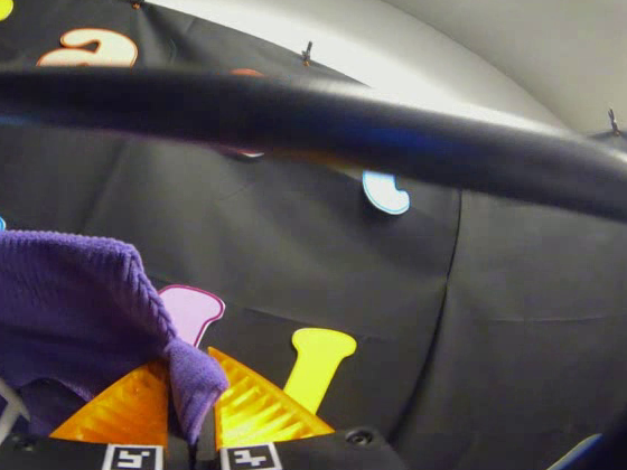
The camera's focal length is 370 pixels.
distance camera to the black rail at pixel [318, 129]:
6.1 cm
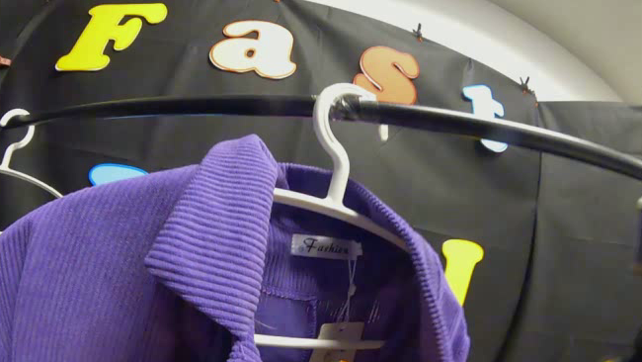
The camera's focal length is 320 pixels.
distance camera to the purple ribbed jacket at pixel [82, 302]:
10.3 cm
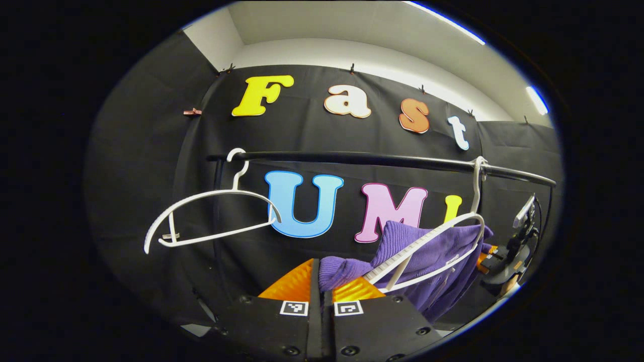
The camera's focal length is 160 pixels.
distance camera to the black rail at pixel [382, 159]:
19.6 cm
